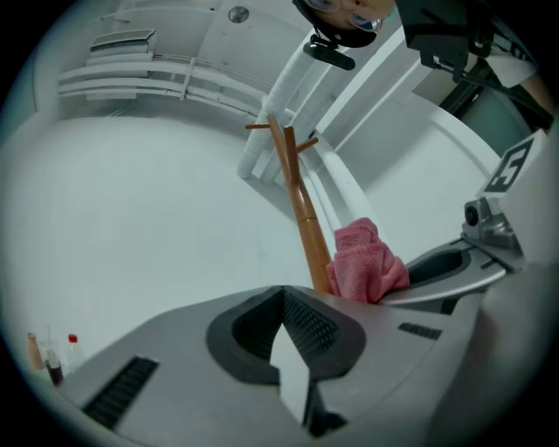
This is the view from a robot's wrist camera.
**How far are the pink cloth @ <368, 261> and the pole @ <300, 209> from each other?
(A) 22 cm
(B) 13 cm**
B

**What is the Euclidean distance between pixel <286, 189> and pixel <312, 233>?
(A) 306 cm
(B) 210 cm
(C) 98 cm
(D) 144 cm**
C

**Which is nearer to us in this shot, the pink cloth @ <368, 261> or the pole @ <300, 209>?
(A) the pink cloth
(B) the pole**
A

